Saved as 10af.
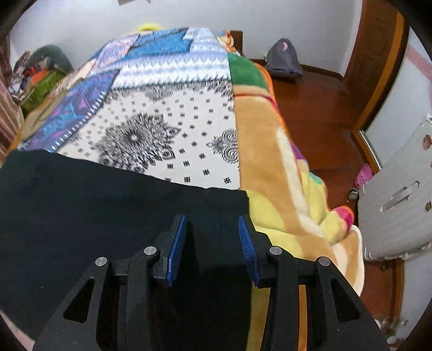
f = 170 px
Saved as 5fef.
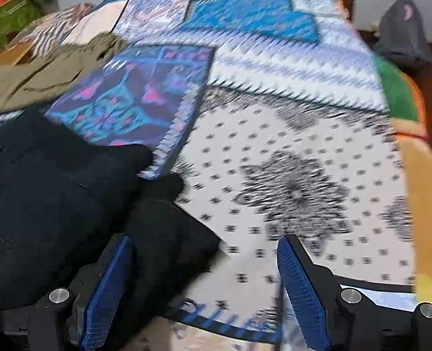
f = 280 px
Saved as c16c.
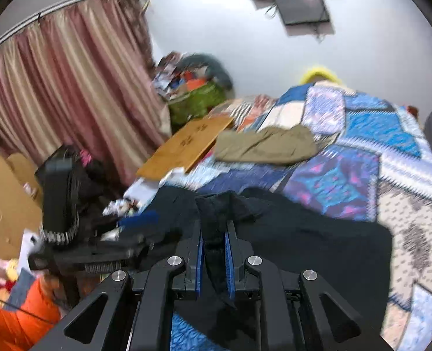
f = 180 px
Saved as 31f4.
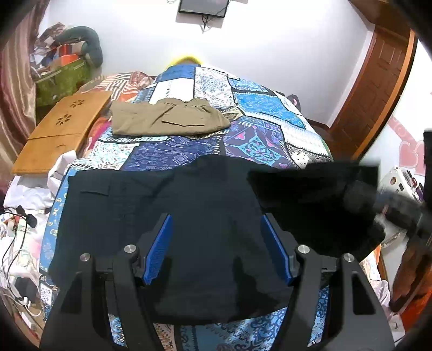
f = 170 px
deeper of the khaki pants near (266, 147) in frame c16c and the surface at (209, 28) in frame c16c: surface at (209, 28) in frame c16c
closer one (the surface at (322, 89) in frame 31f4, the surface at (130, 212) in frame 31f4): surface at (130, 212) in frame 31f4
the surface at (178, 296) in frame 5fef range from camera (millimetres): 150
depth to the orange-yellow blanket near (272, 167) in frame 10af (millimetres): 174
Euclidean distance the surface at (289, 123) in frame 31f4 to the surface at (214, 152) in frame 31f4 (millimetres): 353
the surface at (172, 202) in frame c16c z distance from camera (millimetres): 385
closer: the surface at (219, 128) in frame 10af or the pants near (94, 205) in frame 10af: pants near (94, 205) in frame 10af
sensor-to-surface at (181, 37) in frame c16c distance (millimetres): 1571
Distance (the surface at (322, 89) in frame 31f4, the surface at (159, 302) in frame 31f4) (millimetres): 2423
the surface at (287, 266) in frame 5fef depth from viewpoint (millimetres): 105
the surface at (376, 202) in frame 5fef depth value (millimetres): 236
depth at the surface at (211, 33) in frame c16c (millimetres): 1387
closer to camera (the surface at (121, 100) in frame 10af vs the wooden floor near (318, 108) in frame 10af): surface at (121, 100) in frame 10af
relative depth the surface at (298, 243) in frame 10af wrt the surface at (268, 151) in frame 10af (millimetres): -63
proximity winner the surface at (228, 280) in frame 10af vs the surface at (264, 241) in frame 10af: surface at (264, 241) in frame 10af
